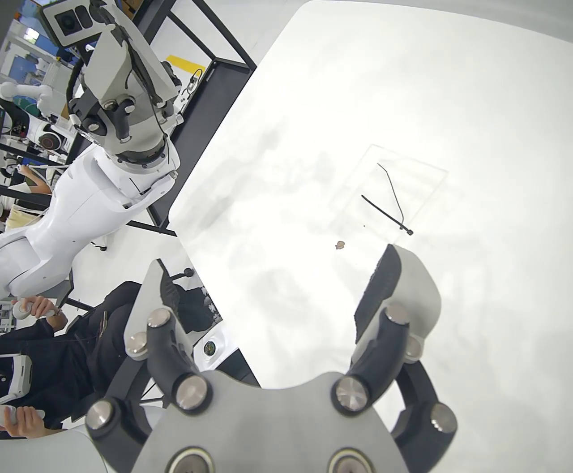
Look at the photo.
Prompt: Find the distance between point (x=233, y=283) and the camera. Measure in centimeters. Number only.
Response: 39.9

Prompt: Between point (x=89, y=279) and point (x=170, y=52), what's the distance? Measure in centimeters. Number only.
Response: 272.2

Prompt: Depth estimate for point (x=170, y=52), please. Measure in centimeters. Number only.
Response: 241.1

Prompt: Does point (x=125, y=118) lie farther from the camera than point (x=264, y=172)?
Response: no

